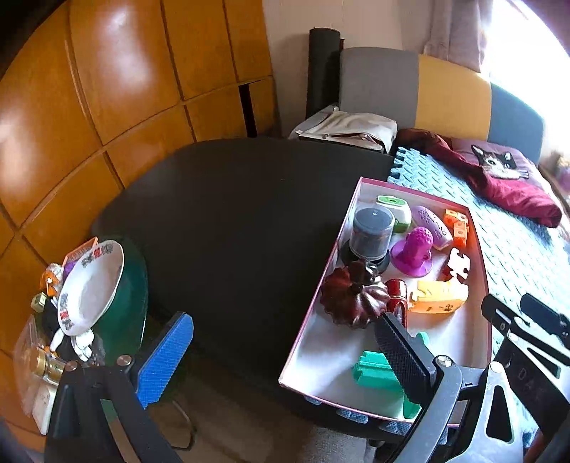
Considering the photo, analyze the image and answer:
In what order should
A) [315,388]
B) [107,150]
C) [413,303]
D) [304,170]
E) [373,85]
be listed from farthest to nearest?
1. [373,85]
2. [107,150]
3. [304,170]
4. [413,303]
5. [315,388]

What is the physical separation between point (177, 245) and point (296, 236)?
7.87 inches

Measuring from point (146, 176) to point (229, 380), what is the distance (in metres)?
0.675

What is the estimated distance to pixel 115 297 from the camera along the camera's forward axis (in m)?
0.285

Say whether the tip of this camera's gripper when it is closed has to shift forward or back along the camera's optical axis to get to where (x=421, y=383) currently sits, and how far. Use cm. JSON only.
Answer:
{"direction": "back", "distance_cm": 7.2}

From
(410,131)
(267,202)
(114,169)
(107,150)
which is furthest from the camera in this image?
(410,131)

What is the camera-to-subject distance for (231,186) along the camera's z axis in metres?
0.437

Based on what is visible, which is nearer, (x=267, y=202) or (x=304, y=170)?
(x=267, y=202)

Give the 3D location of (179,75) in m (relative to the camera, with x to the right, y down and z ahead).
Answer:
(-0.410, -0.689, 0.587)

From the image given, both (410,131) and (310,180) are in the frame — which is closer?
(310,180)

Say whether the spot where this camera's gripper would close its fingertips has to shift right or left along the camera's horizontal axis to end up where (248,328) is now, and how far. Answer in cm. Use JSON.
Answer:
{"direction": "left", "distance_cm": 3.8}

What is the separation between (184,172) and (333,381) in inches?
23.17

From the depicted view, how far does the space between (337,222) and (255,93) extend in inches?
44.09

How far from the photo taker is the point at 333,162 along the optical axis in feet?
1.455

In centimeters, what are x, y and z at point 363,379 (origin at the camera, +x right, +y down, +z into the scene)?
(6.1, 9.8, 13.6)

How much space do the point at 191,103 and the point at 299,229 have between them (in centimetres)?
80.8

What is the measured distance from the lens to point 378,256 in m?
0.211

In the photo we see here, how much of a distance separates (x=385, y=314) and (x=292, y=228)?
0.237 m

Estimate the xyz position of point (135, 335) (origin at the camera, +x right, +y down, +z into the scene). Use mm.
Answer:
(-207, 121, 238)

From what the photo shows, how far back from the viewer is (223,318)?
0.803 feet

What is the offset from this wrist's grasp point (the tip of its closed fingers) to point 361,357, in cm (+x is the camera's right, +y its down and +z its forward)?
(6.0, 4.7, 1.3)

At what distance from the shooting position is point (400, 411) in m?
0.129

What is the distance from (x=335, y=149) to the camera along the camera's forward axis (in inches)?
19.22

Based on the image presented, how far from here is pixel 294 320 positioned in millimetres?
232

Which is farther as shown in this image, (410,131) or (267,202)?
(410,131)

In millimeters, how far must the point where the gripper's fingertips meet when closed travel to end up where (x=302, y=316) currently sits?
112

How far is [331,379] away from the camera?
16.2cm
